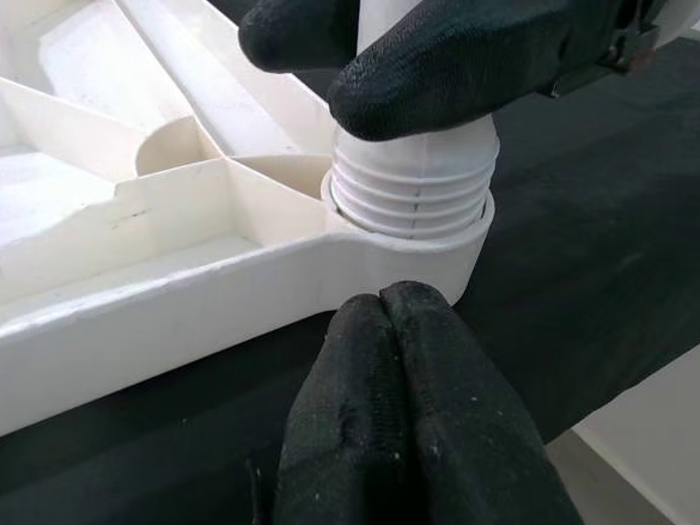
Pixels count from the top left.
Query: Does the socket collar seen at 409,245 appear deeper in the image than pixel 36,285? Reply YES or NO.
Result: NO
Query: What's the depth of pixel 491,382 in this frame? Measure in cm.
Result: approximately 6.5 centimeters
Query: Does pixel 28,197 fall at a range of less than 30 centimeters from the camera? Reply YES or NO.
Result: YES
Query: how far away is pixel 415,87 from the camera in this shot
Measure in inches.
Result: approximately 3.6 inches
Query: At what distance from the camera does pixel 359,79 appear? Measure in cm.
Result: approximately 9.3 centimeters
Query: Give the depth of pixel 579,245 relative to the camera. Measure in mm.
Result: approximately 214 millimeters
